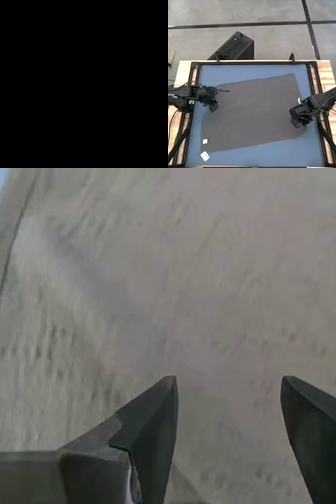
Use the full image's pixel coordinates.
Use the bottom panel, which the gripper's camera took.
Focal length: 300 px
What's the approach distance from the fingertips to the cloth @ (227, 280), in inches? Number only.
2.6

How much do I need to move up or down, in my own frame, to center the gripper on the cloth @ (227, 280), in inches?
1.2 up

